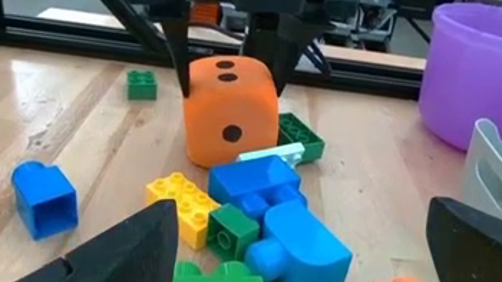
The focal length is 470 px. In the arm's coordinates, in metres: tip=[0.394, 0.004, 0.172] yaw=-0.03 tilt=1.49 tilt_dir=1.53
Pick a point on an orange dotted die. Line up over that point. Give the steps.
Orange dotted die: pixel (228, 113)
Going straight down, the gripper lands: below the picture
Gap right in the picture ≈ -0.022 m
Gap up in the picture ≈ 0.269 m
Picture right, in the arm's axes = (cos(yaw), sin(yaw)) = (cos(-0.03), sin(-0.03)) = (1.000, -0.030)
Picture up, in the arm's axes = (-sin(yaw), cos(yaw)) = (0.030, 1.000)
Move = gap right · picture right + gap up · picture up = -0.022 · (1.000, -0.030) + 0.269 · (0.030, 1.000) = (-0.014, 0.270) m
New position = tip + move = (0.394, 0.004) + (-0.014, 0.270) = (0.380, 0.274) m
Distance to move = √((-0.014)² + 0.270²) = 0.270 m
Lined up already (within 0.02 m)? 0.270 ≥ 0.02, so no
